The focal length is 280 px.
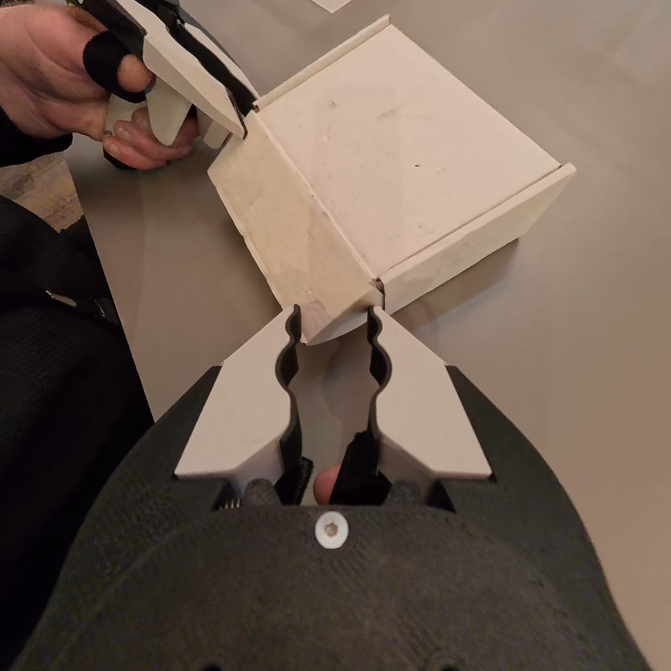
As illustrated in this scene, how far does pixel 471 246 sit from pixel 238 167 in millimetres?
151

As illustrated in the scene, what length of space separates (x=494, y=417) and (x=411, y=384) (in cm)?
2.3

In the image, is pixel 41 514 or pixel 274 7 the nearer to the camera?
pixel 41 514

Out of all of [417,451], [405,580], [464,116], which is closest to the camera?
[405,580]

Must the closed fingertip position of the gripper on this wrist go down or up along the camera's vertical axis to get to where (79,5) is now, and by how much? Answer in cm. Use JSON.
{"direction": "up", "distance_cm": 16.8}

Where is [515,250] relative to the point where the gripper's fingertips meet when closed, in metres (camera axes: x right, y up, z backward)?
(0.114, 0.040, -0.027)

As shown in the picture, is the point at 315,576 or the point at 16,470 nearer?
the point at 315,576

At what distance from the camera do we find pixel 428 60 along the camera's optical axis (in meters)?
0.163

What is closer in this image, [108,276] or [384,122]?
[384,122]

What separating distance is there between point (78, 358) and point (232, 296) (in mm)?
105

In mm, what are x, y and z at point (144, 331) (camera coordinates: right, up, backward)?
(-146, 3, -215)

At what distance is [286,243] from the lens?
160mm

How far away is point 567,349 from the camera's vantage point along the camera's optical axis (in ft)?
0.516

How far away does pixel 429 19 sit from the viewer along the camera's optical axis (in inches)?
10.18

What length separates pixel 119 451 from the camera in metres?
0.196

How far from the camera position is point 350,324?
15.7 cm

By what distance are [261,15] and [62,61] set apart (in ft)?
0.781

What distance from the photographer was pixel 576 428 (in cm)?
14.6

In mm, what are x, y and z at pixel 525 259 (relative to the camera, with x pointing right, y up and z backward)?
(119, 48, -177)

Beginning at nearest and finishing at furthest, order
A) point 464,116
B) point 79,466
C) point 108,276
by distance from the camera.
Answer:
point 464,116, point 79,466, point 108,276

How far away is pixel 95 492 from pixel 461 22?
1.540 ft

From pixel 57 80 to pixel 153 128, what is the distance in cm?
6.8

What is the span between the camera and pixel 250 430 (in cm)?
7.1

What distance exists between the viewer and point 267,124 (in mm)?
175

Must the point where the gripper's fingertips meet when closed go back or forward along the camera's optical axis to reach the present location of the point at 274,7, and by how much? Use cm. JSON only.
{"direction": "forward", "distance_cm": 15.9}

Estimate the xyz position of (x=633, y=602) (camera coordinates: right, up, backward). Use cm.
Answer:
(13.0, -11.6, -12.3)

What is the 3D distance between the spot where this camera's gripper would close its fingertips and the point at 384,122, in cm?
10.8
